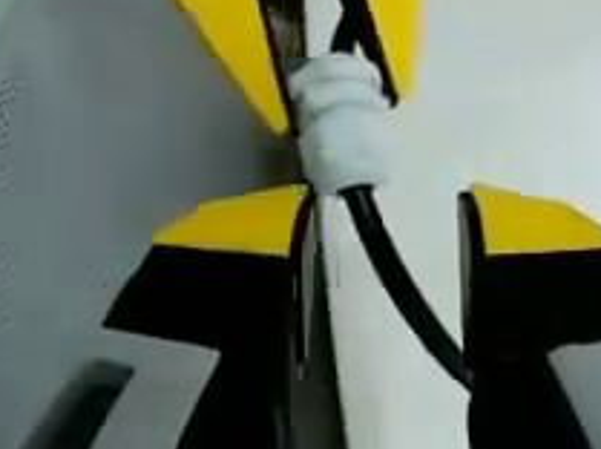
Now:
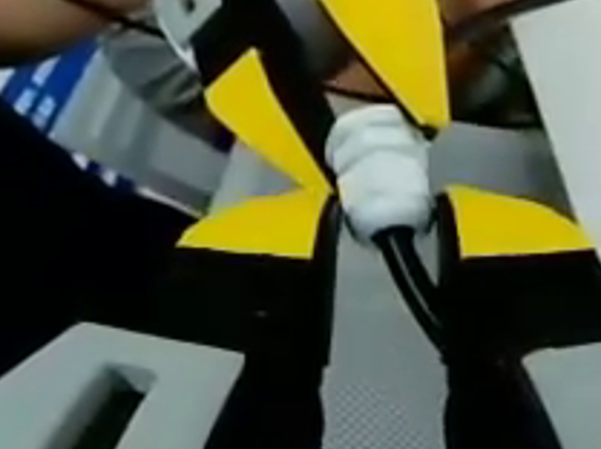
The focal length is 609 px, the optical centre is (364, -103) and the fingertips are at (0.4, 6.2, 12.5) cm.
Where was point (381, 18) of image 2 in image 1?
out of view
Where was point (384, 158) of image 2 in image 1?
[368, 118]
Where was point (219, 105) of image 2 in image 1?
out of view
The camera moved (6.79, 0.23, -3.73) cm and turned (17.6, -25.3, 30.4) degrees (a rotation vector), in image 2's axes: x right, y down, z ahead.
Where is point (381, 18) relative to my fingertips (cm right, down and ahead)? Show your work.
Match in image 1: out of view, so can't triangulate
Depth by eye ≈ 13.5 cm
Right of the camera = (x − centre x) × depth ÷ focal length = (381 − 364) × 13.5 ÷ 609 = 0.4 cm
Down from the camera = (y − centre y) × depth ÷ focal length = (18 − (-103)) × 13.5 ÷ 609 = 2.7 cm
From the fingertips = (right, down, depth) − fingertips = (0.4, 2.7, 13.5) − (0.4, 6.2, 12.5) = (0.0, -3.5, 1.0) cm
Would closing now pinch that exact spot? no
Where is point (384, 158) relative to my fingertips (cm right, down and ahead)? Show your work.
Match in image 1: (368, 118)
Lens distortion: significant, but it mostly cancels in the depth
Corrected for the turn = (368, 118) rotated by (-17.6, 25.3, -30.4) degrees = (902, 288)
Parallax in x = 902 − 384 = 518 px
Pixels from centre = 902 − 364 = 538 px
Depth = (focal length × move right − pixels from centre × move ahead) ÷ parallax = (609 × 6.79 − 538 × (-3.73)) ÷ 518 = (4135.11 − (-2006.74)) ÷ 518 = 6141.85 ÷ 518 = 11.9 cm
Right of the camera ≈ 0.4 cm
Down from the camera ≈ 5.5 cm
From the fingertips = (right, down, depth) − fingertips = (0.4, 5.5, 11.9) − (0.4, 6.2, 12.5) = (0.0, -0.7, -0.6) cm
Would closing now pinch that exact spot? yes
